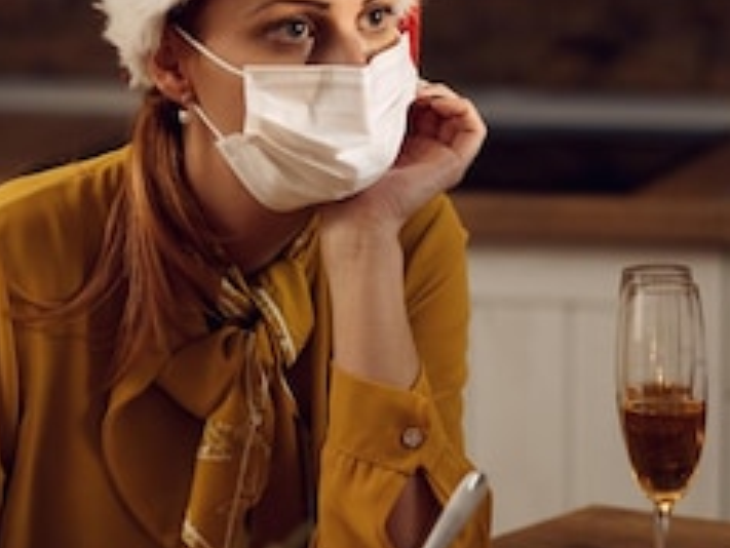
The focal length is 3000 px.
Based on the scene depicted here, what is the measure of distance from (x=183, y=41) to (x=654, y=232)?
1.19 metres

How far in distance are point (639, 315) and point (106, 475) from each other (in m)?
0.43

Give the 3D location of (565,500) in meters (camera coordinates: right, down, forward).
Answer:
(0.23, 0.26, 3.45)

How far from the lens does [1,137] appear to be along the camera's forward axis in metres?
3.95

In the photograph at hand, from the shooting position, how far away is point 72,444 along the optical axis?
2.16m

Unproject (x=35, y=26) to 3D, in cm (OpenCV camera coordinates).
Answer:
(-46, -34, 420)

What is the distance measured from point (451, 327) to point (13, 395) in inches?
14.5

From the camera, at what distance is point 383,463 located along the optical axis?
2.14 metres

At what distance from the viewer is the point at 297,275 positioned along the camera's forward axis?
228 cm

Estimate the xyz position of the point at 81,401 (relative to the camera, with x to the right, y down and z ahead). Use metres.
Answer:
(-0.20, 0.09, 2.16)

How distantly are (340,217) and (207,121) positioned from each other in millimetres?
122

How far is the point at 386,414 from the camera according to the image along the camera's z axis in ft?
7.05

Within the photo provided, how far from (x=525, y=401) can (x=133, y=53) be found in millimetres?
1260

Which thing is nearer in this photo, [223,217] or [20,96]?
[223,217]

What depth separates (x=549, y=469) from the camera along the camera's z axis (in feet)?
11.3

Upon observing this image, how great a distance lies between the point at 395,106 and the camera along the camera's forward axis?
2241 mm

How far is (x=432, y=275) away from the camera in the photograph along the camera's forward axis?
232 cm

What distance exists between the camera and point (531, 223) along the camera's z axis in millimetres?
3374

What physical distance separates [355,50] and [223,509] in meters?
0.35

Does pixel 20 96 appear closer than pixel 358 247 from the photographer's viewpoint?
No

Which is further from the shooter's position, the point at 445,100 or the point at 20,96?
the point at 20,96
